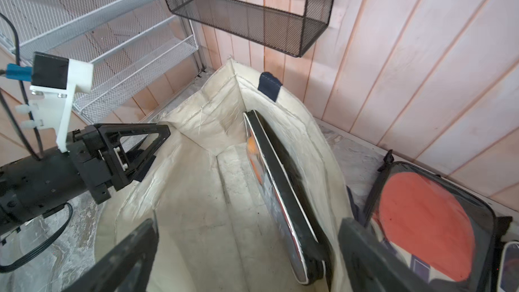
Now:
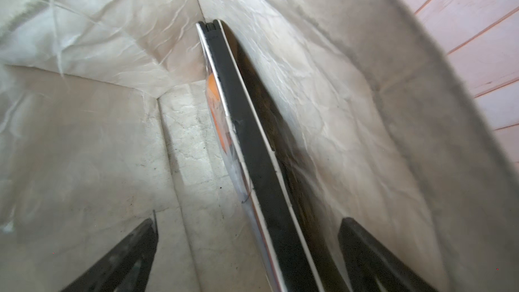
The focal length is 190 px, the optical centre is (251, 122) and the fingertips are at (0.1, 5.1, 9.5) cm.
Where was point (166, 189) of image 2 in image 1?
[223, 212]
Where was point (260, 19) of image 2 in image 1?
[271, 108]
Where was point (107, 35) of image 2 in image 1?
[210, 120]
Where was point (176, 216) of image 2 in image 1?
[229, 231]
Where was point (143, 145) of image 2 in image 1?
[209, 183]
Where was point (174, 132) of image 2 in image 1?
[227, 177]
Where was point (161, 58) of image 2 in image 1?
[226, 129]
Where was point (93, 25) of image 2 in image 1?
[208, 117]
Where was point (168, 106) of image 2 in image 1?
[222, 160]
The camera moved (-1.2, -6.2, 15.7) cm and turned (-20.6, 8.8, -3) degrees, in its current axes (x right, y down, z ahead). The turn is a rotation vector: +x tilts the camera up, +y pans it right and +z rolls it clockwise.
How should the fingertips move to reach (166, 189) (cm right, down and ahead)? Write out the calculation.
Same point in image 1: (223, 212)
Lens distortion: small, but non-square pixels can throw off triangulation
Depth ≈ 25.3 cm
Right of the camera ≈ -11.4 cm
Down from the camera ≈ 8.4 cm
From the fingertips = (right, down, depth) - fingertips = (-11.4, 8.4, 25.3) - (0.1, 5.1, 9.5) = (-11.5, 3.3, 15.8) cm
Between the fingers? no
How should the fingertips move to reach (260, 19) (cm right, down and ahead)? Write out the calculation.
Same point in image 1: (271, 108)
Lens distortion: small, but non-square pixels can throw off triangulation
Depth ≈ 11.2 cm
Right of the camera ≈ 0.5 cm
Down from the camera ≈ -5.7 cm
From the fingertips = (right, down, depth) - fingertips = (0.5, -5.7, 11.2) - (0.1, 5.1, 9.5) = (0.4, -10.8, 1.7) cm
Between the fingers? no
